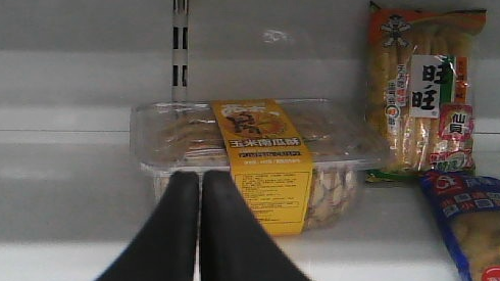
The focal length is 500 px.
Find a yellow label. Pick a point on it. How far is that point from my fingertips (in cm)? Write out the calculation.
Where the fingertips would meet: pixel (202, 208), depth ≈ 12.0 cm
Yellow label: pixel (258, 153), depth ≈ 44.3 cm
Forward = object depth − fingertip depth = 44.3 − 12.0 = 32.3 cm
Right of the fingertips ≈ 5.0 cm
Down from the fingertips ≈ 3.2 cm
Straight-line distance = √(forward² + right² + down²) = √(32.3² + 5.0² + 3.2²) = 32.8 cm
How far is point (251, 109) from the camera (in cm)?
53.3
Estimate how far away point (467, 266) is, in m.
0.41
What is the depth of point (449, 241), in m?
0.46
